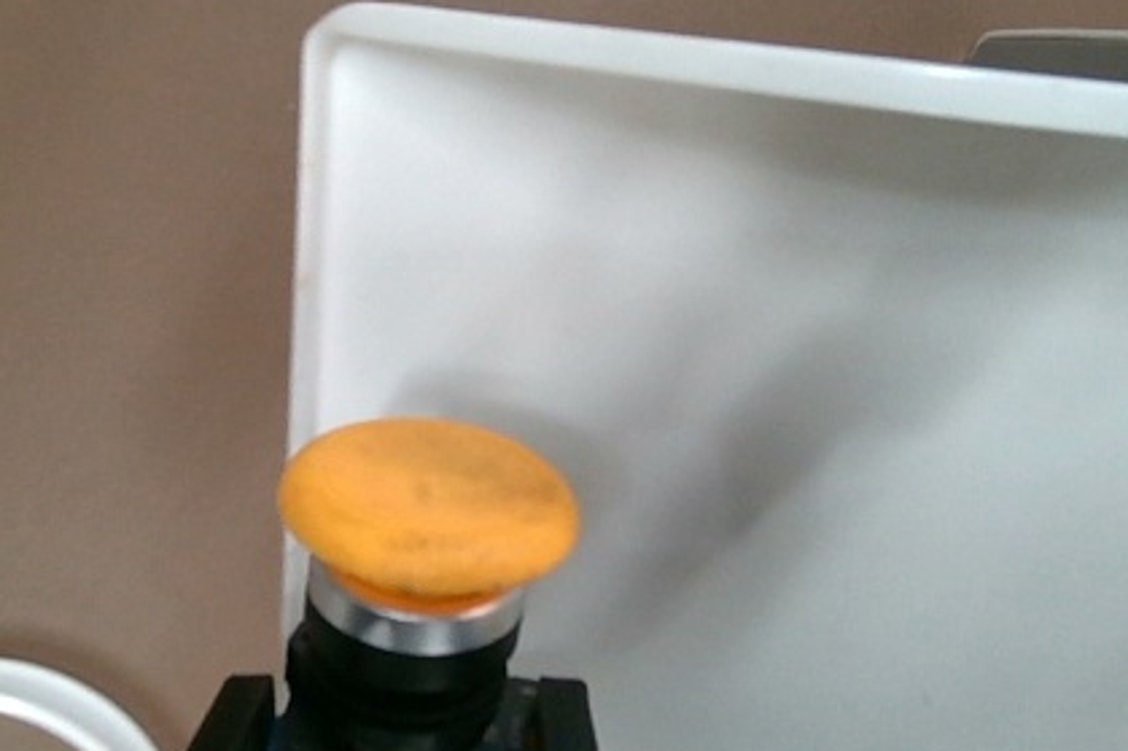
**Question:** Set the gripper width for the orange-yellow-capped button at 432,518: how wide is it? Give it in m.
**Answer:** about 0.038 m

**Question:** depth of the orange-yellow-capped button at 432,518
Give it in m.
**Answer:** about 0.131 m

